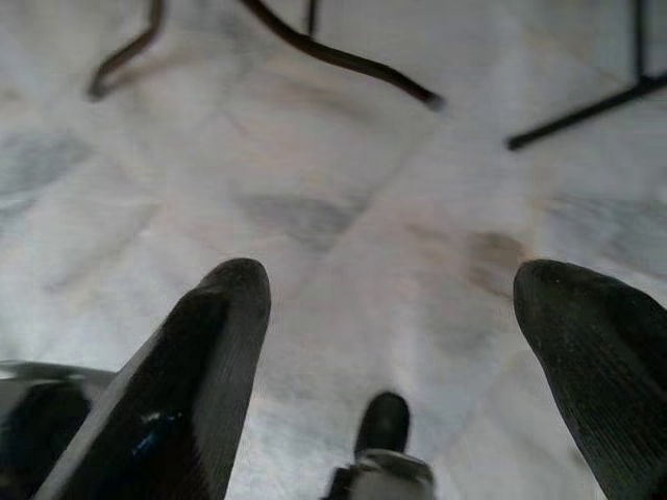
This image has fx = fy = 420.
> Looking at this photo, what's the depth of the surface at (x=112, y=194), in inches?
I'd say 30.9 in.
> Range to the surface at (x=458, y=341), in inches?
Somewhere near 24.7 in.
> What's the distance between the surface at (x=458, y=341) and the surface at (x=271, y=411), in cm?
~29.9 cm
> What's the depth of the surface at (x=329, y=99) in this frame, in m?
The depth is 0.794 m.
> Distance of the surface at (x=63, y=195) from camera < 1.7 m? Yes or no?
Yes
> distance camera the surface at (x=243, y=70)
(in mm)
814 mm, roughly.
